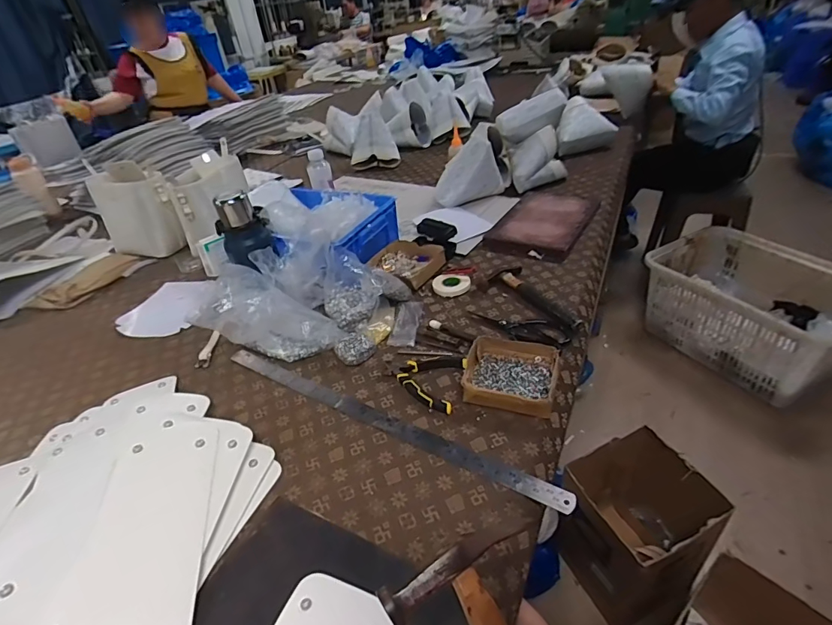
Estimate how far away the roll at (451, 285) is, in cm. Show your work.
Edges: (431, 285), (471, 285)
Physical span across the view ~ 8.6 cm
Span in pixels = 471 - 431 = 40 px
Focal length ~ 450 px
Depth = focal length * physical span / span in pixels = 450 * 8.6 / 40 = 96.8 cm
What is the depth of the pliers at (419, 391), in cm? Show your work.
Edges: (397, 370), (464, 369)
Physical span across the view ~ 11.0 cm
Span in pixels = sqrt((464 - 397)**2 + (370 - 369)**2) = 67 px
Depth = focal length * physical span / span in pixels = 450 * 11.0 / 67 = 73.9 cm
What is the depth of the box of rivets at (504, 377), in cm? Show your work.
Edges: (465, 366), (556, 384)
Physical span across the view ~ 14.9 cm
Span in pixels = sqrt((556 - 465)**2 + (384 - 366)**2) = 93 px
Depth = focal length * physical span / span in pixels = 450 * 14.9 / 93 = 72.1 cm
